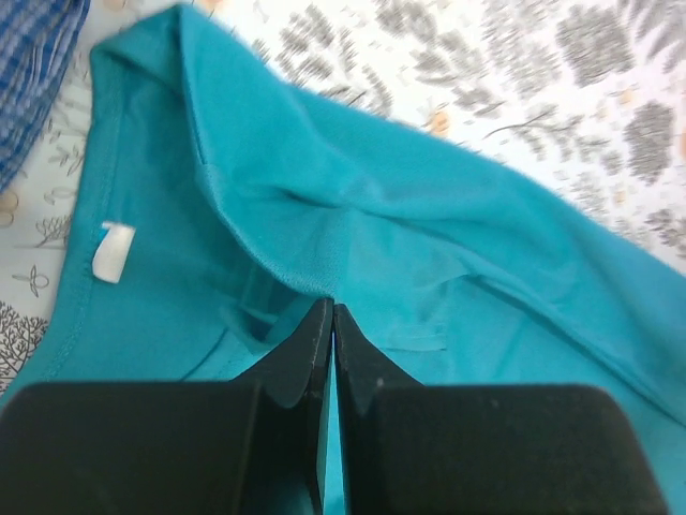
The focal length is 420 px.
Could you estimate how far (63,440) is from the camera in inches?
1.21

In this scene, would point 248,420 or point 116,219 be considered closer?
point 248,420

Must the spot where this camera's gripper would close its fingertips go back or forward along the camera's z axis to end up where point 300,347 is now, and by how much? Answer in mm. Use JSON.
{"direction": "back", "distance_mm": 49}

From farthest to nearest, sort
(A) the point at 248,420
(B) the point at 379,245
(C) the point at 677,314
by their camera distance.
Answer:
(C) the point at 677,314
(B) the point at 379,245
(A) the point at 248,420

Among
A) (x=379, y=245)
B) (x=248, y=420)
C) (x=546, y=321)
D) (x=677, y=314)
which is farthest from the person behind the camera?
(x=677, y=314)

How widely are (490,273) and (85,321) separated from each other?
0.218m

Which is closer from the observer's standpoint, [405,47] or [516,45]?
[405,47]

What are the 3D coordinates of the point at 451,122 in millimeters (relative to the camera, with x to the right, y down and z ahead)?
(70, -83, 250)

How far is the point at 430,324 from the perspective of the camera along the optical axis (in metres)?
0.249

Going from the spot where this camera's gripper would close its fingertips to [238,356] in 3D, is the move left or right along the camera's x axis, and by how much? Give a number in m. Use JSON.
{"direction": "left", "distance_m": 0.047}

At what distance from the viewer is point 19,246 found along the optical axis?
17.7cm

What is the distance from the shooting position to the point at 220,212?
19.1 centimetres

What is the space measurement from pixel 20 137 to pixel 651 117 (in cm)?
39.7

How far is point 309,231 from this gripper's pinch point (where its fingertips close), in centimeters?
7.3

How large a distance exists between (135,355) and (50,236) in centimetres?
6.5

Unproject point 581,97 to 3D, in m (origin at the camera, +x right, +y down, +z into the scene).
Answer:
(0.171, -0.114, 0.287)

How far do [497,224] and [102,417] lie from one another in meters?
0.253

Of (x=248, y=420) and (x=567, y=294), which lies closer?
(x=248, y=420)

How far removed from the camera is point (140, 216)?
7.52 inches

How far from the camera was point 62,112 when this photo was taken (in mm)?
177

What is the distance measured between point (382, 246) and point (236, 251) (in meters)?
0.078

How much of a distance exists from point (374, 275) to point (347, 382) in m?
0.148

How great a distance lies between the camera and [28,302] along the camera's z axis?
0.591 ft

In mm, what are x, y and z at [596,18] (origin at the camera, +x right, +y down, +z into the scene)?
(180, -166, 285)

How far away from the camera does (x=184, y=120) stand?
193mm

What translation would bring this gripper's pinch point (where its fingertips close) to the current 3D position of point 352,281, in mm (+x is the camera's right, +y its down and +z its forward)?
(10, -8, 67)

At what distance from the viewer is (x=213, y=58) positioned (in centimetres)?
18.4
